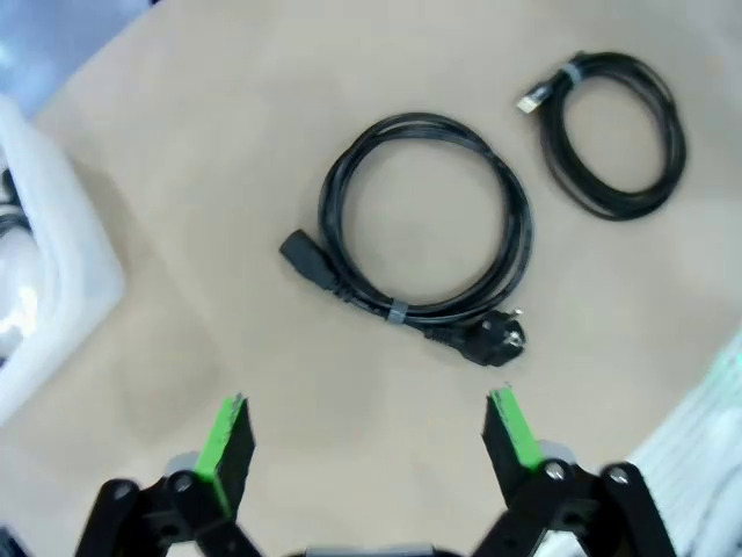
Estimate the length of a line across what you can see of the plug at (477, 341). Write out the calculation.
Physical size ≈ 2.9 cm
Edge pixels: (473, 323), (484, 365)
Size in pixels = √((484 - 473)² + (365 - 323)²) = 43 px
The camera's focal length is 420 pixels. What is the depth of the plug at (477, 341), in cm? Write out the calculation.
Distance = focal length × physical size / size in pixels = 420 × 2.9 / 43 = 28.3 cm
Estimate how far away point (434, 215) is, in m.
0.30
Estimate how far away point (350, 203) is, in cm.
30.2
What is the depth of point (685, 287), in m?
0.31
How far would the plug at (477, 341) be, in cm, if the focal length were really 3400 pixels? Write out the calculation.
Distance = focal length × physical size / size in pixels = 3400 × 2.9 / 43 = 229.3 cm
